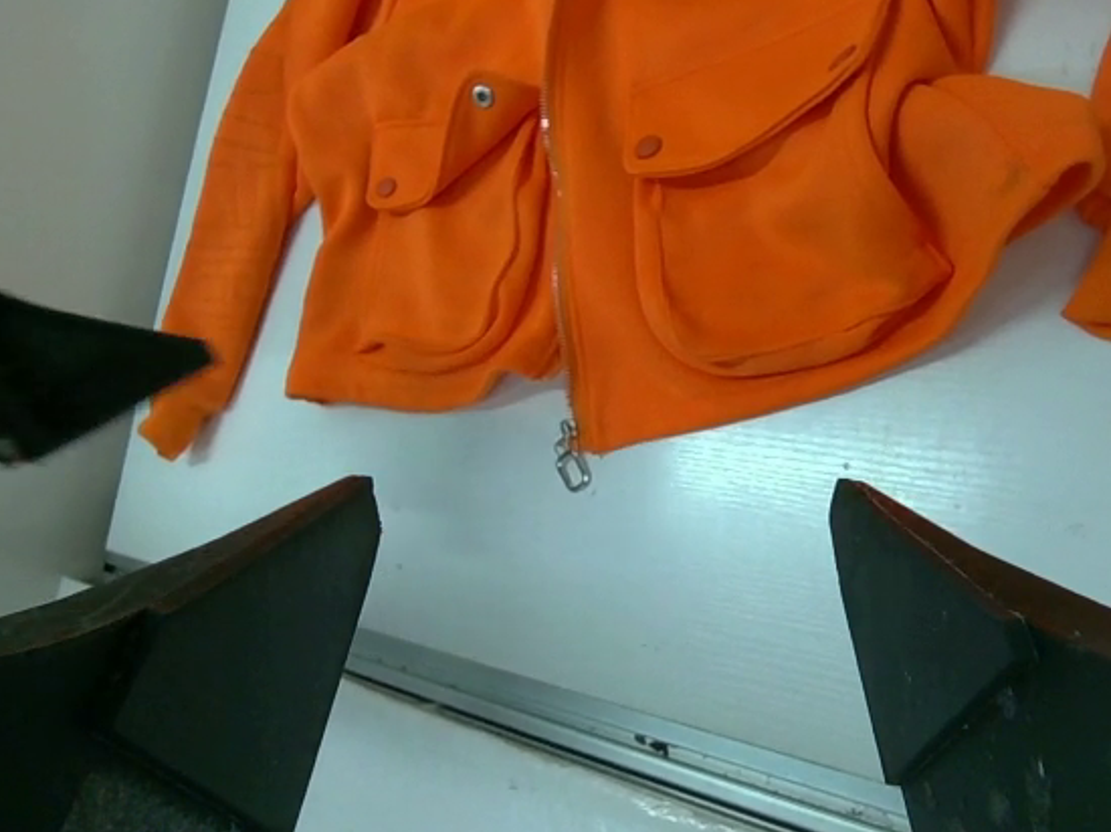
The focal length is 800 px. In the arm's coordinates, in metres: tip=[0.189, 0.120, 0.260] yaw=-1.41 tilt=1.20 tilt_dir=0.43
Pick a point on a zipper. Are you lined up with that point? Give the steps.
Zipper: at (570, 463)
Where the gripper would land if it went straight down: (932, 554)
Offset right in the image ≈ -0.198 m
Offset up in the image ≈ 0.055 m
Image right, in the arm's axes = (cos(yaw), sin(yaw)) = (cos(-1.41), sin(-1.41)) = (0.160, -0.987)
Image up, in the arm's axes = (-sin(yaw), cos(yaw)) = (0.987, 0.160)
Move = offset right · image right + offset up · image up = -0.198 · (0.160, -0.987) + 0.055 · (0.987, 0.160) = (0.023, 0.204) m
Target = tip + move = (0.189, 0.120) + (0.023, 0.204) = (0.212, 0.324) m
Length of the move = √(0.023² + 0.204²) = 0.205 m
Lined up (within 0.02 m)? 0.205 ≥ 0.02, so no
